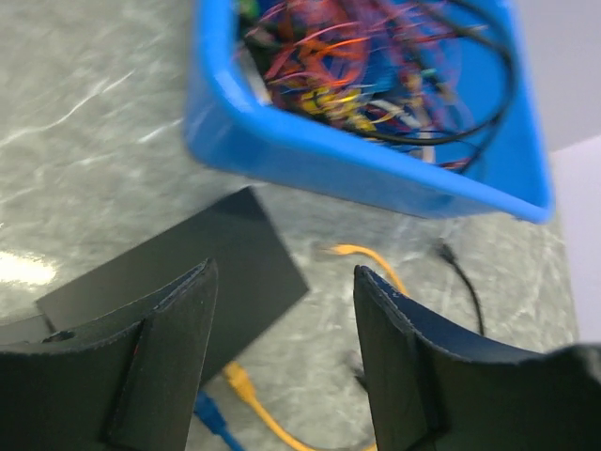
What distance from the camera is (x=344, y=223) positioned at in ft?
1.23

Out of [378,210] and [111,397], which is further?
[378,210]

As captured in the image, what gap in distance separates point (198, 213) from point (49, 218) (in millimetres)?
91

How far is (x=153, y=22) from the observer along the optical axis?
29.8 centimetres

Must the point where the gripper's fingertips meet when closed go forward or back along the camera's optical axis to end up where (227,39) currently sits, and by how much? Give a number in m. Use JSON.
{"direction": "forward", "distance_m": 0.027}

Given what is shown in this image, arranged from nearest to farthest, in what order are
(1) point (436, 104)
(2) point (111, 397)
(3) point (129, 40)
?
(2) point (111, 397) → (3) point (129, 40) → (1) point (436, 104)

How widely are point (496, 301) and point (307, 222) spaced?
1.121ft

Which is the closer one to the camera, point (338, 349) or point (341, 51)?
point (341, 51)

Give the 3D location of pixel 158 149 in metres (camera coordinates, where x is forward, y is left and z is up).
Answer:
(0.277, 0.107, 0.059)

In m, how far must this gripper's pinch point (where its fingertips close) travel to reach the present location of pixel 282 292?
0.14

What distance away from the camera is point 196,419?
25.0 cm

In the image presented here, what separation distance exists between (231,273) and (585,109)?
0.76m

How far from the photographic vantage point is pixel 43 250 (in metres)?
0.22

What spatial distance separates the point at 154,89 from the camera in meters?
0.29

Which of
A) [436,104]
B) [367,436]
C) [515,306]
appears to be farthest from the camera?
[515,306]

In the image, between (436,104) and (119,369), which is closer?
(119,369)

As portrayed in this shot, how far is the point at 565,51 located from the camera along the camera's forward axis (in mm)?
562

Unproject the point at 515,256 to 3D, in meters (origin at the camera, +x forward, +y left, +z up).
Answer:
(0.586, -0.347, -0.045)

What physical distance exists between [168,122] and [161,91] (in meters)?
0.03

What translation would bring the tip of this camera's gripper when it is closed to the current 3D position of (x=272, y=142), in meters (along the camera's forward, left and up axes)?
(0.042, 0.008, 0.062)

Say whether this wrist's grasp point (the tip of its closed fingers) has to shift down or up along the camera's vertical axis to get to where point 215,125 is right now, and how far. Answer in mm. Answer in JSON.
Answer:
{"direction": "up", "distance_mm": 82}

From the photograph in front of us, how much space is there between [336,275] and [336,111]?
0.496 ft

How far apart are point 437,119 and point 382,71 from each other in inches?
3.52

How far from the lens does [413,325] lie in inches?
3.39

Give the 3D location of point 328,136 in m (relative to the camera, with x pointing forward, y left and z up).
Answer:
(0.202, -0.016, 0.050)

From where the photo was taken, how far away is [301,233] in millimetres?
340

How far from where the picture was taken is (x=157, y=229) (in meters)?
0.26
